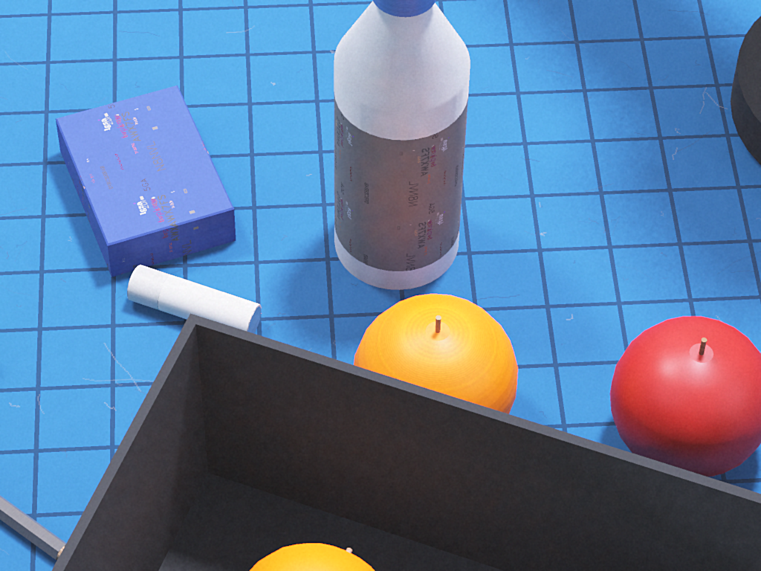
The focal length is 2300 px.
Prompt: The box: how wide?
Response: 69 millimetres

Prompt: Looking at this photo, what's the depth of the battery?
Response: 1126 millimetres

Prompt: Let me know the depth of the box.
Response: 1159 millimetres

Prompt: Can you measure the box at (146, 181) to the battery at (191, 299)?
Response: 73 millimetres

